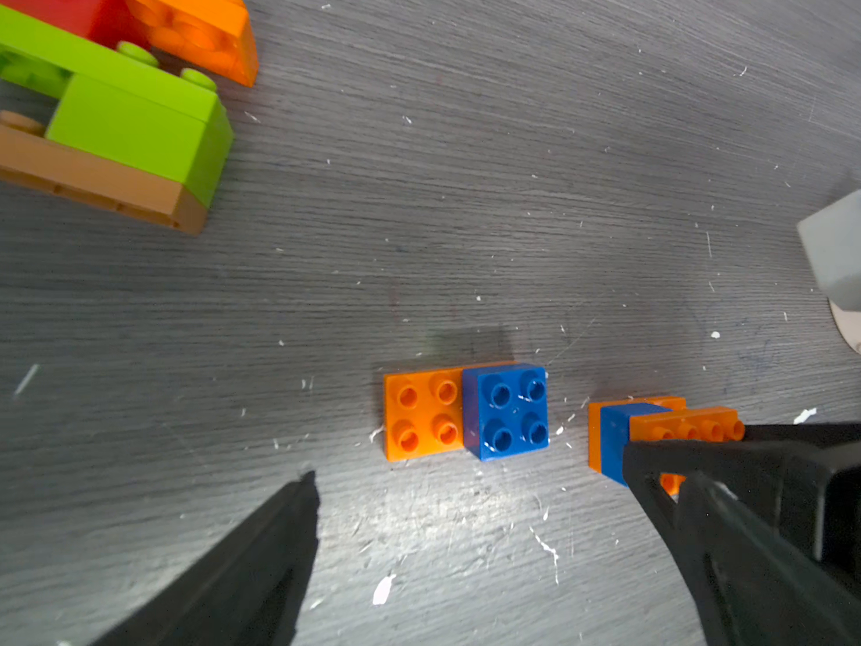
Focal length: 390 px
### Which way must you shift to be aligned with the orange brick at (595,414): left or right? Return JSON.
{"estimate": "right"}

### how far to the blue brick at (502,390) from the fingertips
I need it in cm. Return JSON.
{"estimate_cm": 6.1}

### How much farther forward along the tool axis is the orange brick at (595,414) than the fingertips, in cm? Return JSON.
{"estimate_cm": 9.1}

